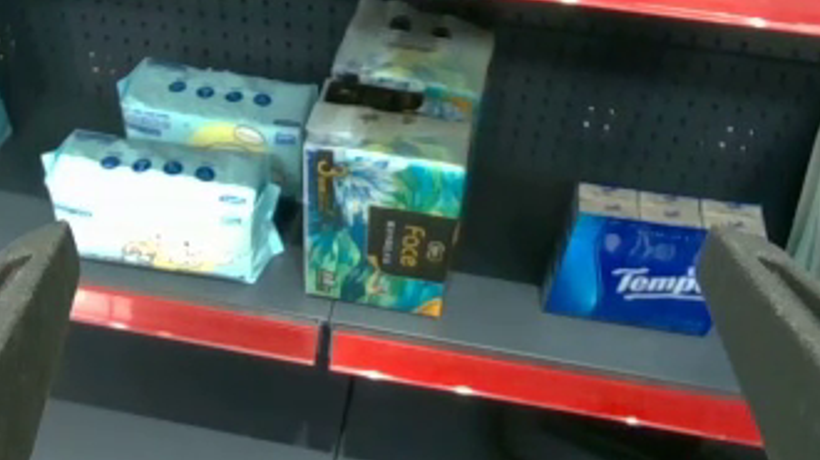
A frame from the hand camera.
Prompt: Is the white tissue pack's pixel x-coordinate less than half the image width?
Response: yes

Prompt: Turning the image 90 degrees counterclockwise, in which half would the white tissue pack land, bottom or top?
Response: bottom

